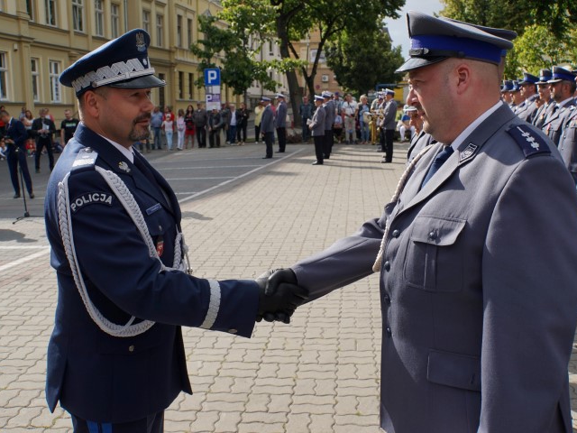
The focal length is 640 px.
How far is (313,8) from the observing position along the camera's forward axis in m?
36.9

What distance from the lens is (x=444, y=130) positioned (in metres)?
2.18

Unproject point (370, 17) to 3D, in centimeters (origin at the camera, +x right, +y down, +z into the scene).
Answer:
(489, -1179, 3772)

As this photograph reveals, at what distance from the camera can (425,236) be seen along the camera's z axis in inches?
79.9

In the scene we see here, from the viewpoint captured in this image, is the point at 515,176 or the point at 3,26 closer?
the point at 515,176

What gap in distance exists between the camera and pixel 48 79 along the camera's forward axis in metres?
31.0

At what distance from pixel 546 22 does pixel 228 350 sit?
22109mm

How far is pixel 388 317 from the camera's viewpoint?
2.29 metres

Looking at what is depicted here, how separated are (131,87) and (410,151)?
16.1 ft

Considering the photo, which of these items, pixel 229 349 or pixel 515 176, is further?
pixel 229 349

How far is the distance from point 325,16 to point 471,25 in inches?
1502

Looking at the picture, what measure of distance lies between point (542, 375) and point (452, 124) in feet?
2.83

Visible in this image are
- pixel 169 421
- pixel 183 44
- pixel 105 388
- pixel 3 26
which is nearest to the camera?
pixel 105 388

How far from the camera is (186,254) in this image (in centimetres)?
281

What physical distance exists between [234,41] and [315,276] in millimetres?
26366

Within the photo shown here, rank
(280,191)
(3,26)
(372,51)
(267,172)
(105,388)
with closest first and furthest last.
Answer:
(105,388), (280,191), (267,172), (3,26), (372,51)

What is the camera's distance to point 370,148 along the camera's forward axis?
85.0ft

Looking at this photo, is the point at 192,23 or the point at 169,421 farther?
the point at 192,23

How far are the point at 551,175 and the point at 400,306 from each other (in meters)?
0.65

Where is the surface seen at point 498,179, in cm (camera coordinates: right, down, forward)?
(63, -11, 190)

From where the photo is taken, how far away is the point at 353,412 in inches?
161

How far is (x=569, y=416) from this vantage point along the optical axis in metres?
2.00

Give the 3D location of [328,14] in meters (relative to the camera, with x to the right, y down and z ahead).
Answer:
(2.38, -11.94, 37.74)
